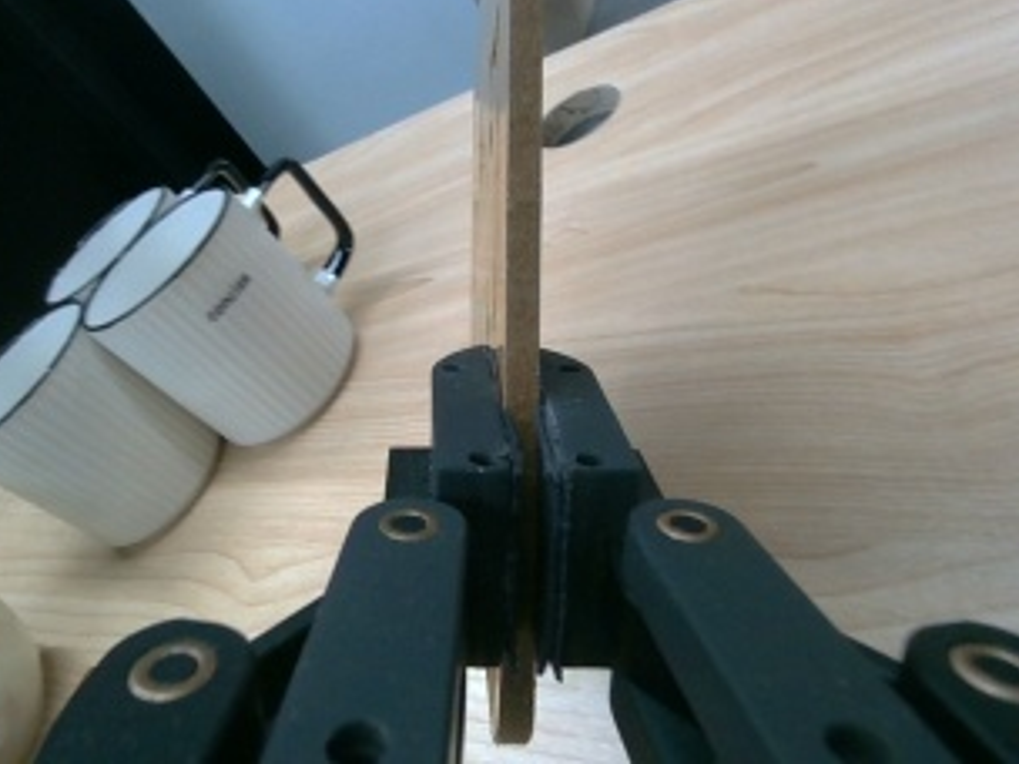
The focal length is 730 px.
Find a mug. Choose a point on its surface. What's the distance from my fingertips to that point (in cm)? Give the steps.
Where the fingertips would meet: at (501, 404), depth ≈ 11.2 cm
Mug: at (212, 313), depth ≈ 29.5 cm
Forward = object depth − fingertip depth = 29.5 − 11.2 = 18.3 cm
Right of the fingertips ≈ -10.2 cm
Down from the fingertips ≈ -2.6 cm
Straight-line distance = √(forward² + right² + down²) = √(18.3² + (-10.2)² + (-2.6)²) = 21.1 cm
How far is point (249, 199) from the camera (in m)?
0.338
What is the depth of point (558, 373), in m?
0.110
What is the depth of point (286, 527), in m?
0.303
